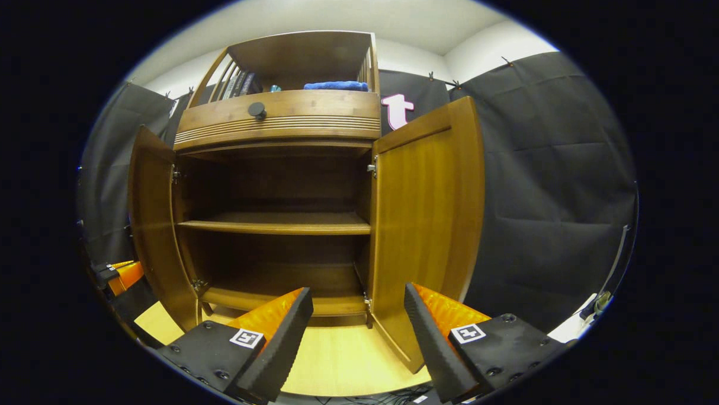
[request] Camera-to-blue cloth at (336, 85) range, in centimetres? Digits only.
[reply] 43.6
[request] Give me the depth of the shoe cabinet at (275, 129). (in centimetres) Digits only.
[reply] 38.7
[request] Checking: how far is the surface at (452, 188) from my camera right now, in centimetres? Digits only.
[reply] 20.8
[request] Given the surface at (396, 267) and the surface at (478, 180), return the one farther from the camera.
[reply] surface at (396, 267)
